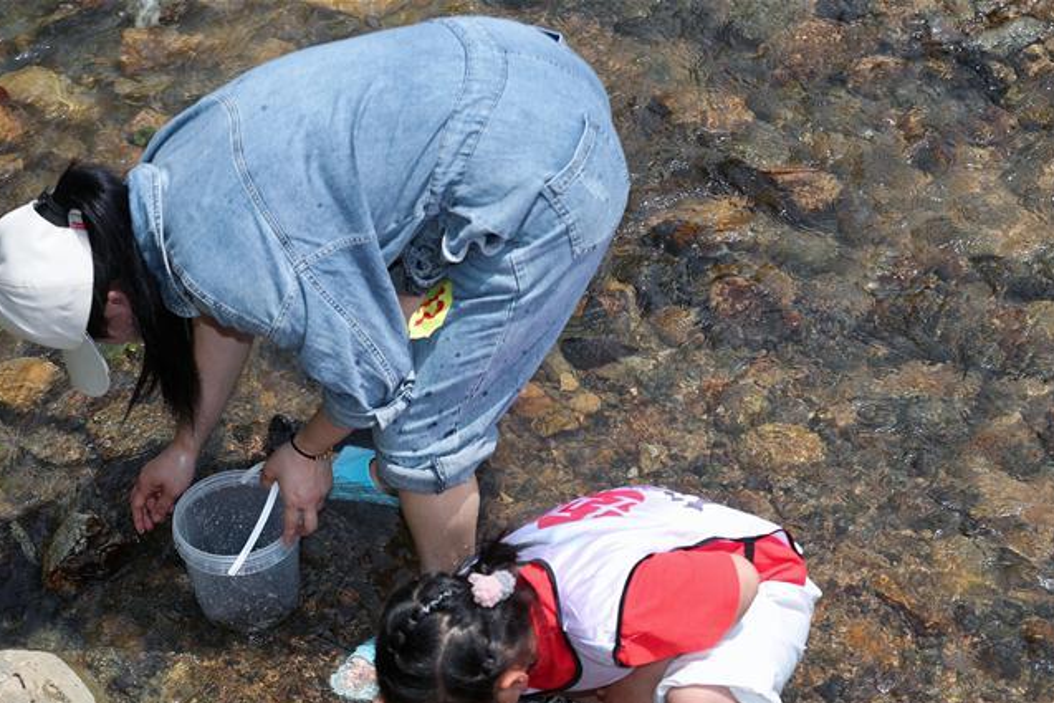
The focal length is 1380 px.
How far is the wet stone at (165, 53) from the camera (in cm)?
448.0
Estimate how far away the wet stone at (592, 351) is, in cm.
358.8
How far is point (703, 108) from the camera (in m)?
4.15
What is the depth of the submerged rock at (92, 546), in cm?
317.8
